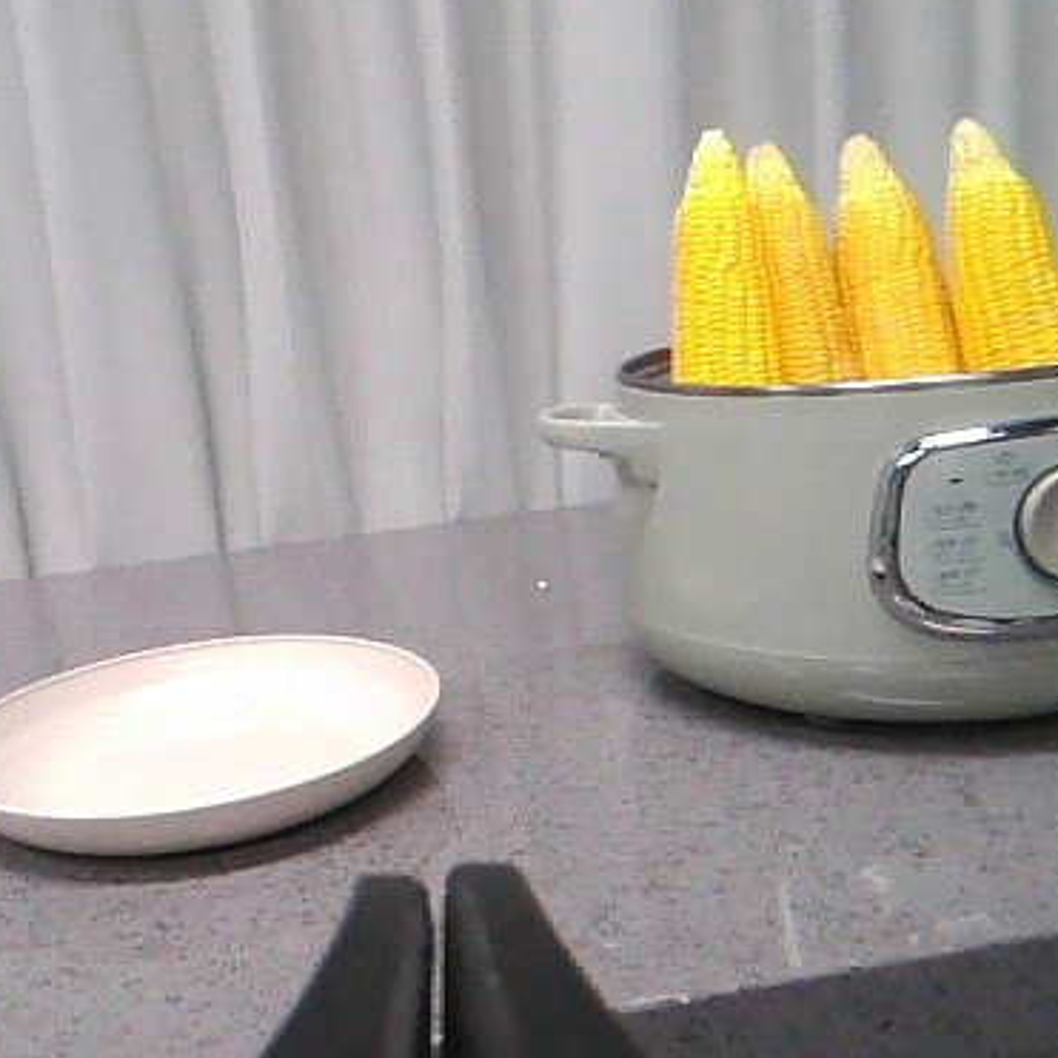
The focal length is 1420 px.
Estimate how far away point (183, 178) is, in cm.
92.7
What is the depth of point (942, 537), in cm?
47.9
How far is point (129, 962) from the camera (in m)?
0.43
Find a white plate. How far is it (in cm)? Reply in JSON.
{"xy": [198, 742], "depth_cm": 59.0}
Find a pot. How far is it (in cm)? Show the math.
Pixel: (996, 543)
Edges: (909, 381), (943, 719)
Apparent span = √((943 - 909)² + (719 - 381)²) = 340 px
Real span ≈ 12.0 cm
Depth = focal length · real span / apparent span = 1420 · 12.0 / 340 = 50.1 cm
